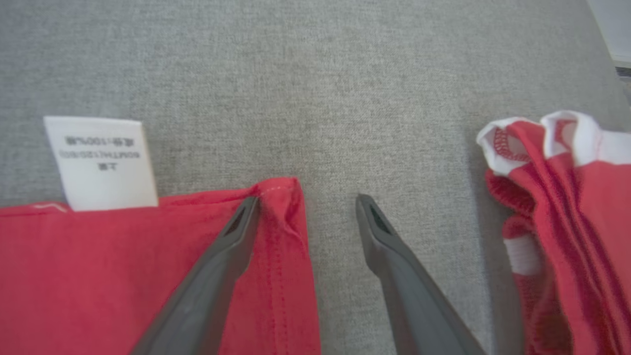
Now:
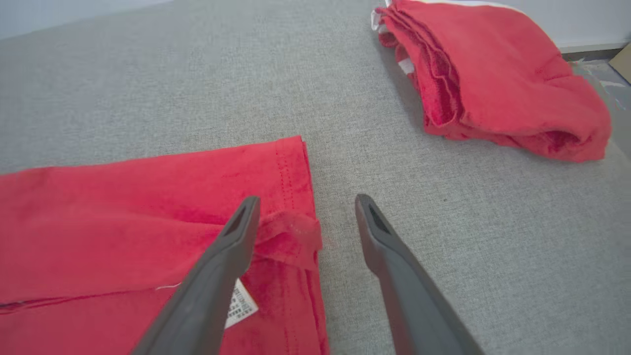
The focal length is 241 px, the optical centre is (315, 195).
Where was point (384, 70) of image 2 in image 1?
[479, 255]
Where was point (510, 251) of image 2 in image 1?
out of view
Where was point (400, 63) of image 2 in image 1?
[508, 242]
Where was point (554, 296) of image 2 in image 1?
out of view
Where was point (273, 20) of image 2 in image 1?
[276, 62]
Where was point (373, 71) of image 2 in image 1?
[461, 259]
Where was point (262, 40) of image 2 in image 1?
[248, 130]
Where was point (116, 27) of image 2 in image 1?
out of view
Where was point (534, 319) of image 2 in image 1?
out of view
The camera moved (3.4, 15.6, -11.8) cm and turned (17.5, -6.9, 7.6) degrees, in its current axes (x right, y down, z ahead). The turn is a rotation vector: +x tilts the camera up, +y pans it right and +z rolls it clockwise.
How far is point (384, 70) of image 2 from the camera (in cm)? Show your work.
Same point in image 1: (479, 255)
Lens distortion: small
Without the rotation = (479, 255) rotated by (-17.5, 6.9, -7.6) degrees = (566, 323)
Parallax in y = 323 - 70 = 253 px
Pixels from centre = 323 - 195 = 128 px
Depth = (focal length × move down - pixels from centre × move ahead) / parallax = (241 × 15.6 - 128 × (-11.8)) / 253 = (3759.6 - (-1510.4)) / 253 = 5270 / 253 = 20.8 cm
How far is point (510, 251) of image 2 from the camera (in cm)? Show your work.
Same point in image 1: out of view, so can't triangulate
Depth by eye ≈ 14.8 cm
